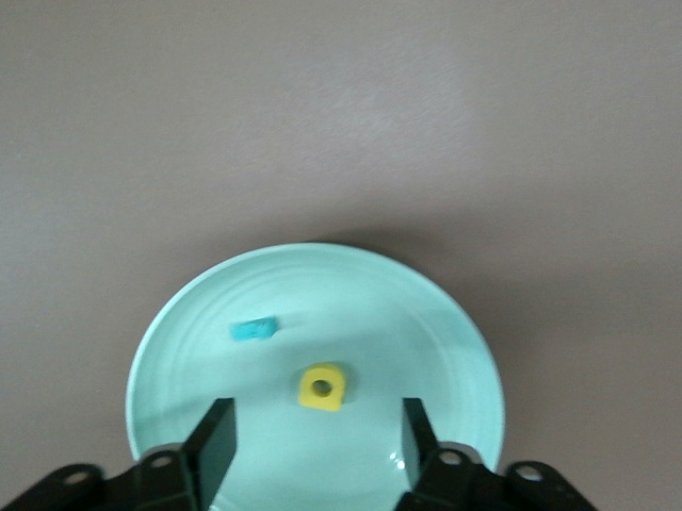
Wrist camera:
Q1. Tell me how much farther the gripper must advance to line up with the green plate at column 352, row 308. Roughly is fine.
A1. 2 inches

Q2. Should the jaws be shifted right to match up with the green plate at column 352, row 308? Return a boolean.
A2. True

